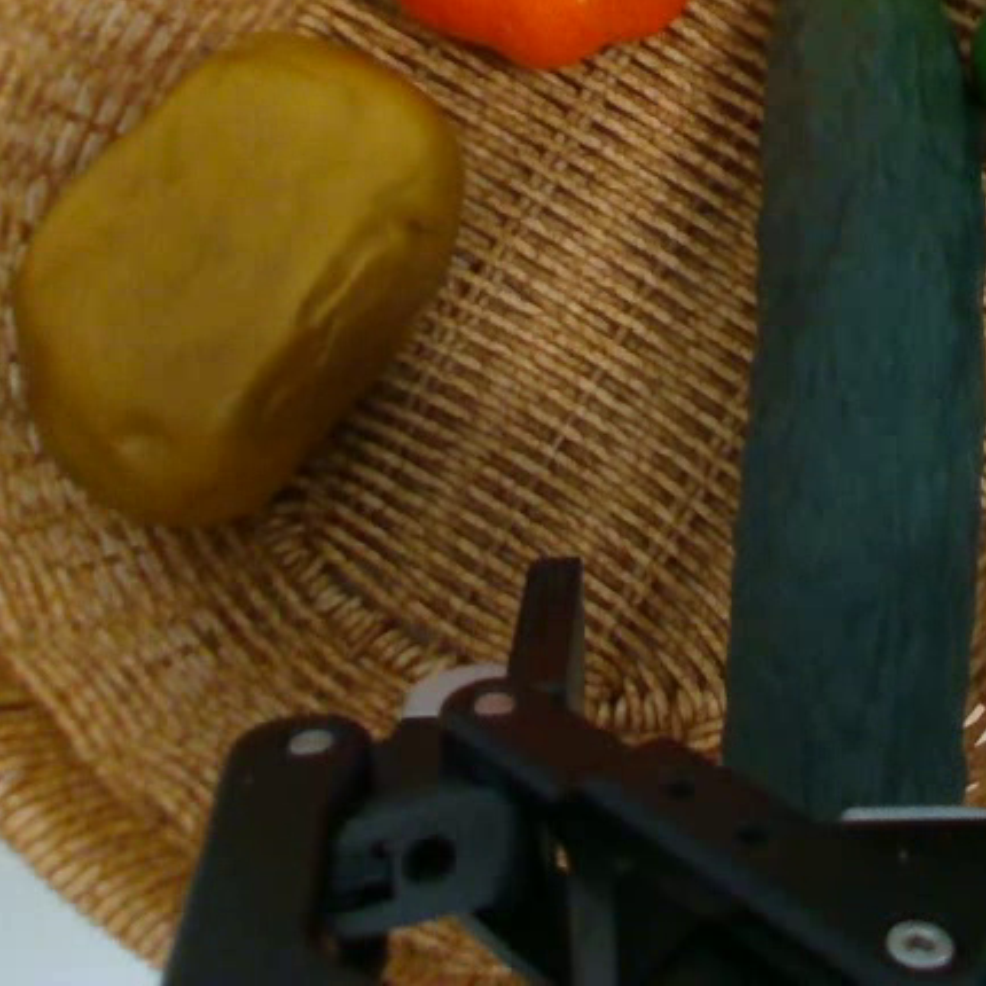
What is the length of the potato at its widest or tallest, whichever is longer? Report lengths in mm. Answer in a sentence.
=> I'd guess 90 mm.
The potato — how wide is it in reality? Report lengths in mm. Tell me briefly.
=> About 59 mm, judging by the image.
Estimate the camera's range to the cucumber. Report lengths in mm. Answer in a sentence.
=> I'd estimate 214 mm.
